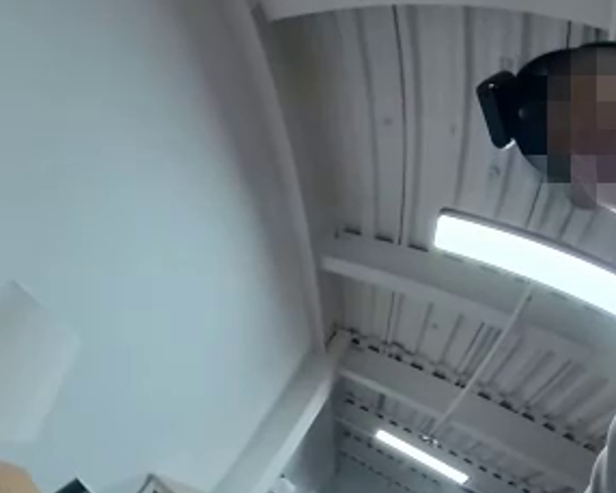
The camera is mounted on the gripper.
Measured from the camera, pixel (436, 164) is 7 feet away.
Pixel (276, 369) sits 8 feet from the camera.
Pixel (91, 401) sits 3 feet from the camera.
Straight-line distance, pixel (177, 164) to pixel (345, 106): 4 feet.
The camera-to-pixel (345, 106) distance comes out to 7 feet.
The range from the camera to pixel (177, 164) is 4 feet.
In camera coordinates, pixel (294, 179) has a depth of 7 feet.
